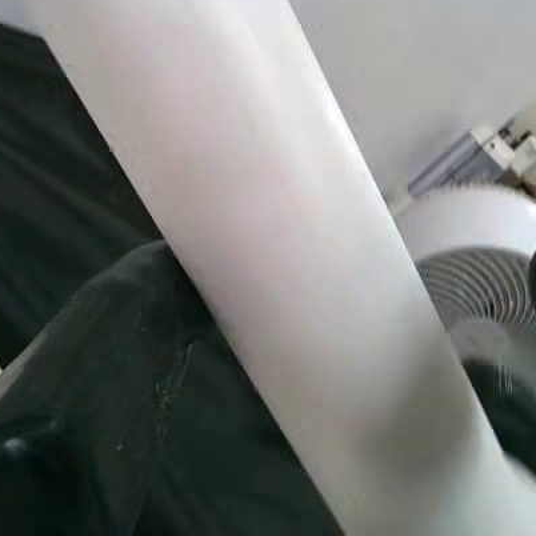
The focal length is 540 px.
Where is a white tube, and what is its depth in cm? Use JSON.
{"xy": [160, 8], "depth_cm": 6.7}
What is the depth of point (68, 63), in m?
0.072
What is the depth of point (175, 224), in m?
0.078
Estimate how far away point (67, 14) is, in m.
0.069
